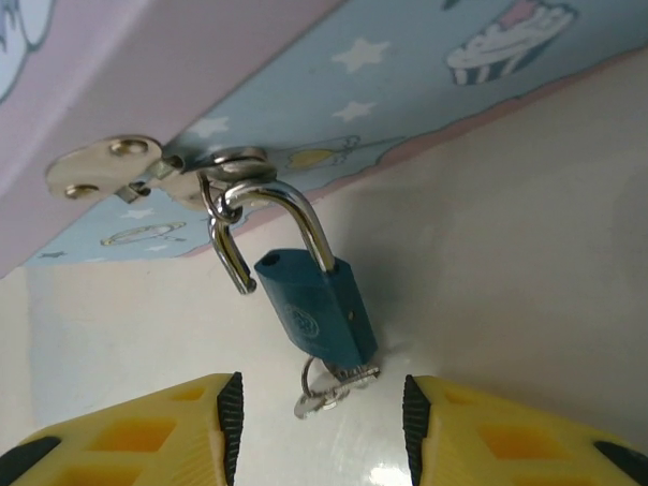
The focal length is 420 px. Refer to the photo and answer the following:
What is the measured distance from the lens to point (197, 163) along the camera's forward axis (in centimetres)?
7.6

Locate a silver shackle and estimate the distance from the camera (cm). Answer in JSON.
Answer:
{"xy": [298, 218], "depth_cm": 8.2}

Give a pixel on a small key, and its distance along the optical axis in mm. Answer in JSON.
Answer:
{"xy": [356, 377], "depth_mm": 105}

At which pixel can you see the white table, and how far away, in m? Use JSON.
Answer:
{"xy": [534, 255], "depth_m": 0.084}

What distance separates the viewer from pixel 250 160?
0.08 metres

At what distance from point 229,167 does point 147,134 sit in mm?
17

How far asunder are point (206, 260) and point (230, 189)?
0.08m

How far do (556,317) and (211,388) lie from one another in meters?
0.07

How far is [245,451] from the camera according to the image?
0.14m

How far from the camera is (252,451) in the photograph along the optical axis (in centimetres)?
13.8

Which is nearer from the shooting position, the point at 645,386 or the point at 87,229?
the point at 645,386

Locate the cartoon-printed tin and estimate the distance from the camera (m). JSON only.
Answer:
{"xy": [427, 84], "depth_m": 0.068}

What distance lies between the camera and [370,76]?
2.42 inches

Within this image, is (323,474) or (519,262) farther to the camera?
(323,474)

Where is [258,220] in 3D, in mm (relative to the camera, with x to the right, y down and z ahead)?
(-20, -7, 125)

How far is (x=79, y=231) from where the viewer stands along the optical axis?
0.10m

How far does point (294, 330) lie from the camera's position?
9.9 centimetres

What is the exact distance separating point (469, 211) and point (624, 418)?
0.154 ft

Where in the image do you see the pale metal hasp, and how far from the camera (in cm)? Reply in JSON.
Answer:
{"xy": [105, 164], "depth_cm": 6.7}

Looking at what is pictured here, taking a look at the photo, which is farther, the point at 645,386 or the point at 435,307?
the point at 435,307

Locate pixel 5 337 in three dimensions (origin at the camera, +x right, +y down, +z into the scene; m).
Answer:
(-0.244, 0.072, 0.315)

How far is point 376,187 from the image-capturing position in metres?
0.11
